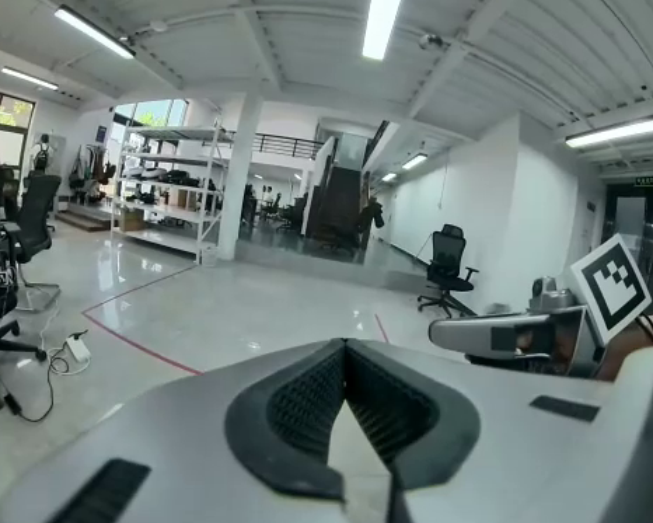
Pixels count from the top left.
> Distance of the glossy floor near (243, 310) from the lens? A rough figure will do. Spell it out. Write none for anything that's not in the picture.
one hundred eighty-four centimetres
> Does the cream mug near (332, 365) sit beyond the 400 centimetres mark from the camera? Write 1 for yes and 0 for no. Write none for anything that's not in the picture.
none
